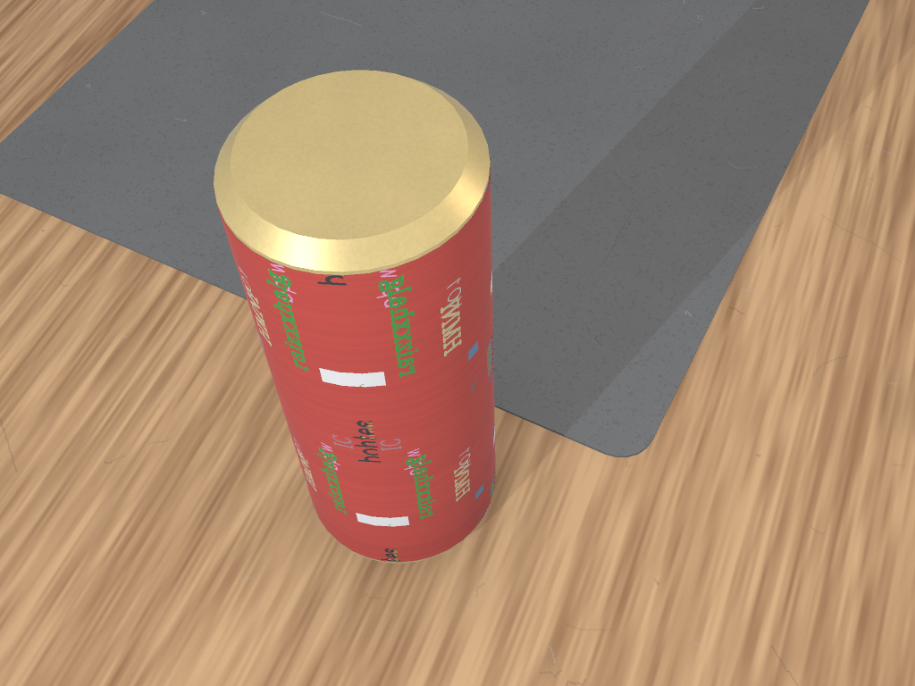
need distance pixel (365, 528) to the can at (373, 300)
I get 10 cm.
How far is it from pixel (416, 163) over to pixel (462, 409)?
7 cm
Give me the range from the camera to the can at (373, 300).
Depth: 20 cm.
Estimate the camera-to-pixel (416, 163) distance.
It's about 20 cm away.
